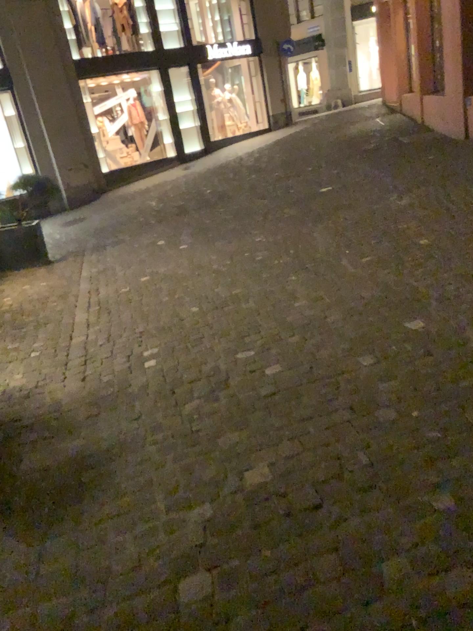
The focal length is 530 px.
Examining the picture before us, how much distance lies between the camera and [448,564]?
146 cm

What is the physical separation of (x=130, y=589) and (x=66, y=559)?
32cm

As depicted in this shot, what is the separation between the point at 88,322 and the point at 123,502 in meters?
2.58

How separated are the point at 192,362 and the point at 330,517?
62.3 inches

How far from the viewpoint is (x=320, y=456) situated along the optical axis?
203 cm

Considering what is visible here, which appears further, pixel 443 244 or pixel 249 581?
pixel 443 244

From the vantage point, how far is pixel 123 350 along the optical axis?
3645mm

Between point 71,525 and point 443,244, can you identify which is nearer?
point 71,525

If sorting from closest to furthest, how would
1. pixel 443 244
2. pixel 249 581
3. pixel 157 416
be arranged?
1. pixel 249 581
2. pixel 157 416
3. pixel 443 244

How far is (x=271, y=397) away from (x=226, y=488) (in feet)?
2.11

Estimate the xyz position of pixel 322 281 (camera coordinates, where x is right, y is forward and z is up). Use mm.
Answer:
(653, 3949, 206)

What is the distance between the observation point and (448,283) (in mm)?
3295

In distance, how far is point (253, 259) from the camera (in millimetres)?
4934

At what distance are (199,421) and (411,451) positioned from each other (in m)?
0.99

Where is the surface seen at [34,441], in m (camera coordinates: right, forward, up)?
(-1.02, 2.69, -0.67)

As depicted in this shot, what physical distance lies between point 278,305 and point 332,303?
0.39 m

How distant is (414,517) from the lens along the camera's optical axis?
5.38 ft

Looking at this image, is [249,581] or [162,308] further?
[162,308]

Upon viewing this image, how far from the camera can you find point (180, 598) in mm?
1565

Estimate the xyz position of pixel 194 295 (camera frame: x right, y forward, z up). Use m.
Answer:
(-0.34, 4.38, 0.11)

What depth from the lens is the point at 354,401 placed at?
2326 mm

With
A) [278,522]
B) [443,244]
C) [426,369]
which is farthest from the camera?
[443,244]

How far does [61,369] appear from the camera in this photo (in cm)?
356
